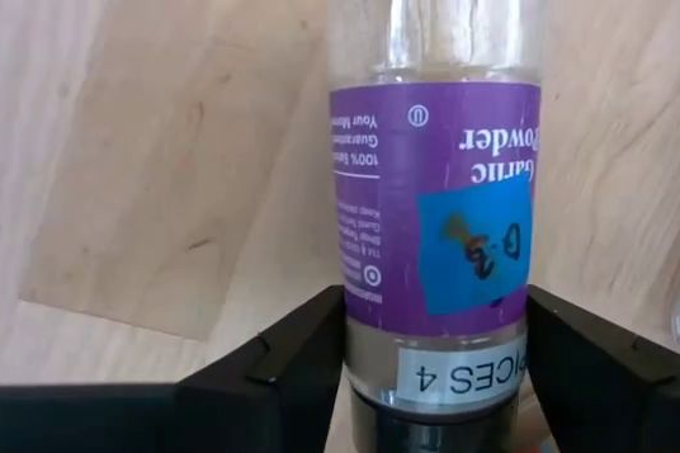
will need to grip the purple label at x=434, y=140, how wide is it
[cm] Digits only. 4.0
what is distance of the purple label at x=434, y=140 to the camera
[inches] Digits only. 2.9
